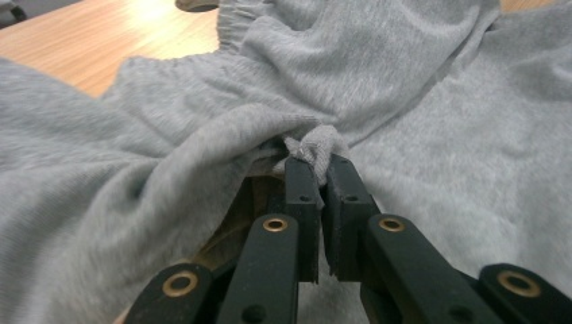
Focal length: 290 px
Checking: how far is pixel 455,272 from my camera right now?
5.4 cm

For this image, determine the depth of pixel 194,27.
25.2 cm

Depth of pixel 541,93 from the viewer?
18.1 cm

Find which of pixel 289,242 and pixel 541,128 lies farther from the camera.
pixel 541,128

